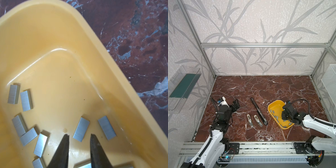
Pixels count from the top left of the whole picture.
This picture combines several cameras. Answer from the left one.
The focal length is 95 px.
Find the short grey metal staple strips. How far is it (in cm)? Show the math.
Position in the image: (81, 129)
Endpoints: (76, 139), (85, 119)
Span in pixels = √((85 - 76)² + (139 - 119)²) = 22 px
Physical span ≈ 2.8 cm
Depth = focal length · physical span / span in pixels = 95 · 2.8 / 22 = 12.1 cm
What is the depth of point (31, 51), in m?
0.132
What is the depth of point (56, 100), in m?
0.138
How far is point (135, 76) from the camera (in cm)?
13.0
